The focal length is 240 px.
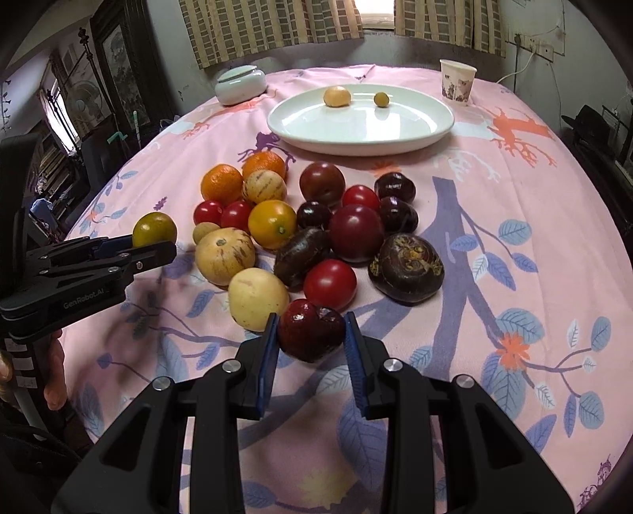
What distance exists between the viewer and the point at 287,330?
0.102 meters

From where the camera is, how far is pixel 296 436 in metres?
0.106

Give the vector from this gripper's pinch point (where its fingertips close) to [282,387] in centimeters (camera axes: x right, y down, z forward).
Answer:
(-1.9, 3.9, -0.2)

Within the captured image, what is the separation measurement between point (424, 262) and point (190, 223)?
0.736 ft

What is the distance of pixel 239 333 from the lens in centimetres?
15.2

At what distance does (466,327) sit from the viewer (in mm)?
128

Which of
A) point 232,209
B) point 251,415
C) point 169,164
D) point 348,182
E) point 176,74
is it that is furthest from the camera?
point 176,74

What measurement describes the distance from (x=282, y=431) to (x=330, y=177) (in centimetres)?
18.4

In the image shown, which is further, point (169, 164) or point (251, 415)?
point (169, 164)

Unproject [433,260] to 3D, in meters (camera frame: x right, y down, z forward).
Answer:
(0.075, 0.002, 0.138)

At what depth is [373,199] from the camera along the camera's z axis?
7.12 inches

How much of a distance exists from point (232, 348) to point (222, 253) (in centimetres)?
6.5

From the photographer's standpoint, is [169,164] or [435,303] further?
[169,164]

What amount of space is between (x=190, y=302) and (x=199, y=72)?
1619mm

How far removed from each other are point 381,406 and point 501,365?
10.6 centimetres

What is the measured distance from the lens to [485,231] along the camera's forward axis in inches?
6.57

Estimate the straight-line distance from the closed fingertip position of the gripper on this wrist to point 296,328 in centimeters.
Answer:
3.1

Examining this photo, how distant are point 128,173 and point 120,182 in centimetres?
2.7

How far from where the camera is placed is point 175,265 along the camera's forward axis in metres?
0.198

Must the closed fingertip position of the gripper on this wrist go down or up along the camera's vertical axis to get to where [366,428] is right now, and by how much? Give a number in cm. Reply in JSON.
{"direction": "down", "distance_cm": 5.5}

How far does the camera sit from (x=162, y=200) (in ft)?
0.926

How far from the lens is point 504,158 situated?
0.697ft

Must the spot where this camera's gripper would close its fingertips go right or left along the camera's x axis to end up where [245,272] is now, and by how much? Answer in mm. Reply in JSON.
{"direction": "left", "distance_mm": 41}

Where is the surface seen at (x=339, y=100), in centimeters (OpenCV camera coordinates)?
(4.2, -25.5, 33.4)

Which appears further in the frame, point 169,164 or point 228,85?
point 228,85

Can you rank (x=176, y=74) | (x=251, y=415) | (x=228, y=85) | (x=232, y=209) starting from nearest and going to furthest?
(x=251, y=415) → (x=232, y=209) → (x=228, y=85) → (x=176, y=74)

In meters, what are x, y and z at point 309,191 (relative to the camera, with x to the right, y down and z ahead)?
(-0.003, -0.056, 0.197)
